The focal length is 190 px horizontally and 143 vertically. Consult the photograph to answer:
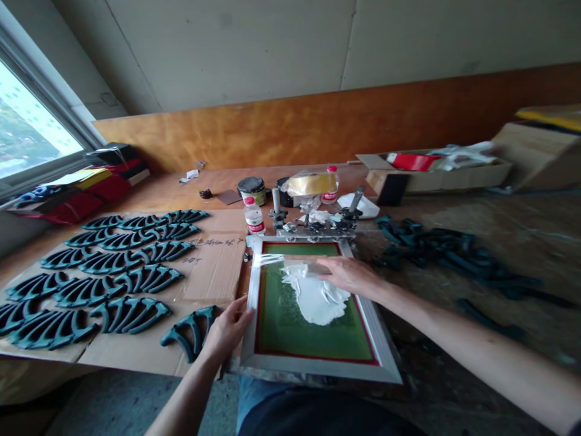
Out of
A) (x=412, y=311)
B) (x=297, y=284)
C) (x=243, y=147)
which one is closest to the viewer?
(x=412, y=311)

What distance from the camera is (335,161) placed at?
52.84 inches

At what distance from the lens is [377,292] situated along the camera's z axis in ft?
1.070

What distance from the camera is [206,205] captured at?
903 mm

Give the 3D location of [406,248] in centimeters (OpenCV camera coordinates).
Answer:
(35.7, 12.6, 68.5)

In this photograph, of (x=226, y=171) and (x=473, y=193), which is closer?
(x=473, y=193)

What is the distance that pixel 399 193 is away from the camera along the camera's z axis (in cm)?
87.0

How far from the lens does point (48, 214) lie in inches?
26.74

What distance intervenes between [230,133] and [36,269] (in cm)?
124.2

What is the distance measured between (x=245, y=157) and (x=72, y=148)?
4.377 feet

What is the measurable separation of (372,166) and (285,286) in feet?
2.351

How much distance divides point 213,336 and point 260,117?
122.1 centimetres

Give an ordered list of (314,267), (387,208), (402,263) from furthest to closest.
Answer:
(387,208), (402,263), (314,267)

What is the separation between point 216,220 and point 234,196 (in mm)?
245

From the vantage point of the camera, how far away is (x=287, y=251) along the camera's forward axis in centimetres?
56.8

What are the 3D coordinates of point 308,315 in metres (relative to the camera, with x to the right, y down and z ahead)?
(0.033, 0.271, 0.415)

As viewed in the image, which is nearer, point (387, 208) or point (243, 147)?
point (387, 208)

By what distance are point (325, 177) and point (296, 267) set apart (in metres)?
0.300

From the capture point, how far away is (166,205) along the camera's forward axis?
921mm

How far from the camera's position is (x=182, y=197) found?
0.978m

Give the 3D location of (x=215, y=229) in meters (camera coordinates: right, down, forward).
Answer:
(-0.323, 0.067, 0.748)

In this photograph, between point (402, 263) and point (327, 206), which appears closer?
point (402, 263)

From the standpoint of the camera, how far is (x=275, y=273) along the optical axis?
19.21 inches
